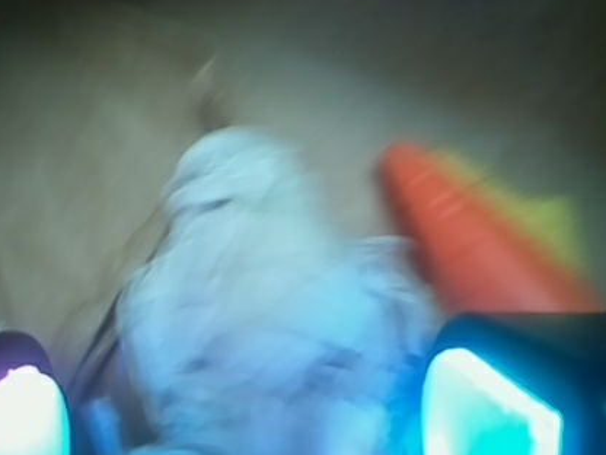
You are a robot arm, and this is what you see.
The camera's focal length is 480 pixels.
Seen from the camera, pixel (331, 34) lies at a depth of 106 mm.
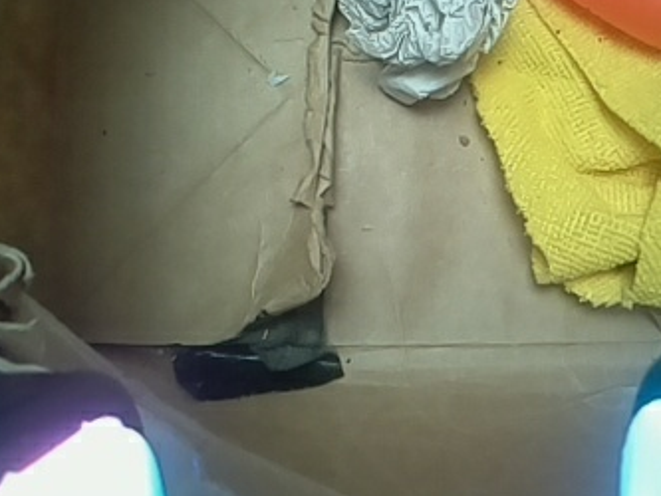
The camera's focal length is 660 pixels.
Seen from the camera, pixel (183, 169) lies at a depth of 207 mm.
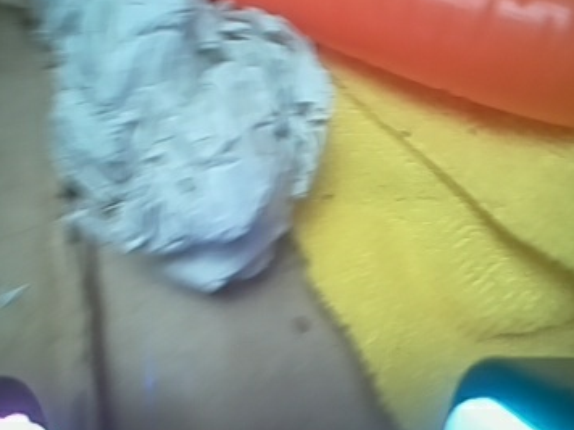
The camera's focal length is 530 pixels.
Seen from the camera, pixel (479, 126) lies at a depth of 112 mm.
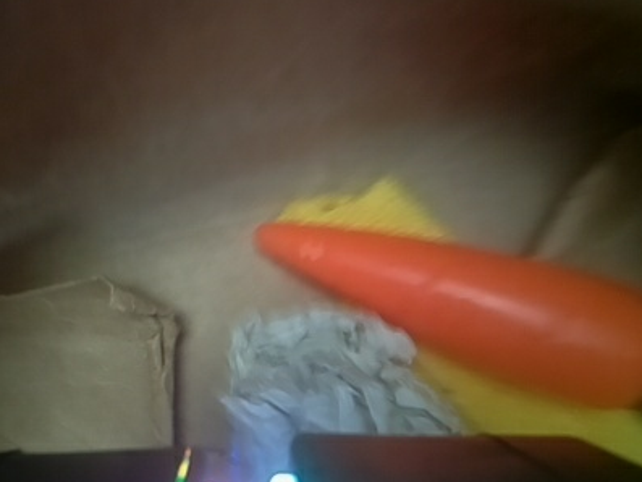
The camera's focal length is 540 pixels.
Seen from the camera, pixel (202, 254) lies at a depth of 140 mm.
